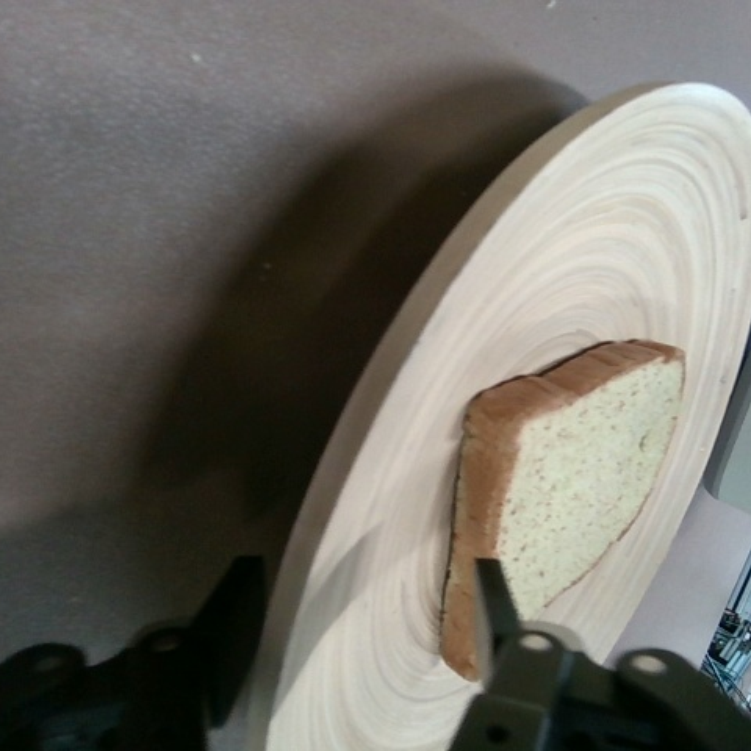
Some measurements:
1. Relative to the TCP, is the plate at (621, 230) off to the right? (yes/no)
yes
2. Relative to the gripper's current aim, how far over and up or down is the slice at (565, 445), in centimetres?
6.5 cm right, then 3.7 cm up
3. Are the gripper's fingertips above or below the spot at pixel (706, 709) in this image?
above
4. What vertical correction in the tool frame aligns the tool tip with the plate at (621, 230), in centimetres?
11.0 cm up
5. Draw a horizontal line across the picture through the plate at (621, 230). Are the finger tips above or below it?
below
